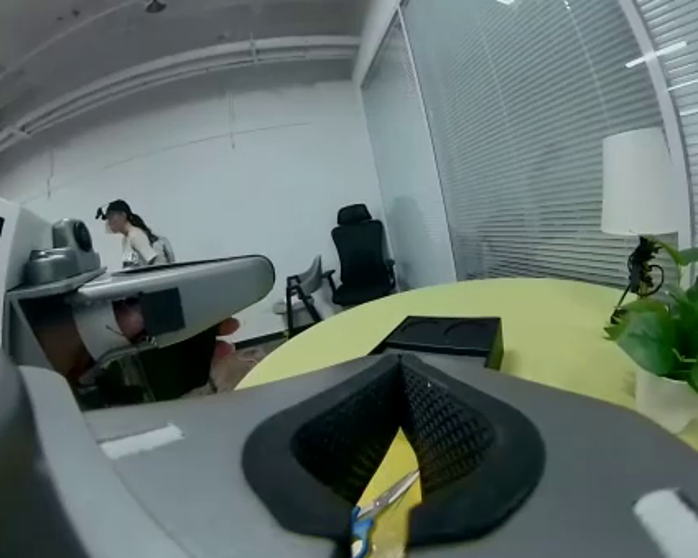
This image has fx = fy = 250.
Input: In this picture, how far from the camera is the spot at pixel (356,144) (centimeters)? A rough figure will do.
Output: 230 cm
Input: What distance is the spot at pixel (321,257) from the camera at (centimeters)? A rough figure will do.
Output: 254 cm
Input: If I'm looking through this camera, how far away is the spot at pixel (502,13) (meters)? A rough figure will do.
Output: 0.45 m
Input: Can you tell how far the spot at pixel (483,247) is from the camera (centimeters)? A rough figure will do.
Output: 106 cm
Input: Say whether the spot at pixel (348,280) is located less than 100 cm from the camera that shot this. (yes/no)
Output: no
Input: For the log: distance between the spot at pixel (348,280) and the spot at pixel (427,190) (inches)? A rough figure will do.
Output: 52 in
